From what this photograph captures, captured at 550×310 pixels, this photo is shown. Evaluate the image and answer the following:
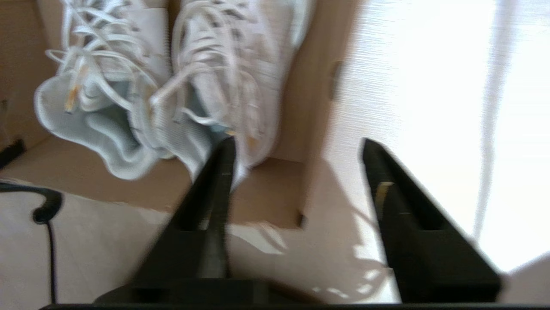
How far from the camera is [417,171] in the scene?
36.7cm

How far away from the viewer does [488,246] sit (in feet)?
1.406

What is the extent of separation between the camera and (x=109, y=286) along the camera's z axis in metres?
0.580

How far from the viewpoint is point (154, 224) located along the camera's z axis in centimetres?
45.9

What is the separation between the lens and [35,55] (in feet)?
0.947

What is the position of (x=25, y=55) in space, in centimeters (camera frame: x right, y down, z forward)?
(-25.5, -10.1, 28.1)

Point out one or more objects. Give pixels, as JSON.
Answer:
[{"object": "shoes", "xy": [180, 73]}]

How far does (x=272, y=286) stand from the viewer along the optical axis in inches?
20.38

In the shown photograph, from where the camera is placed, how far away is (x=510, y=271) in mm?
452

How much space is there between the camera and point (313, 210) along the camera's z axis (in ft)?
1.349

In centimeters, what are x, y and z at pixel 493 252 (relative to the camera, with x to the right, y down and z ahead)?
(34.2, 15.3, 43.4)
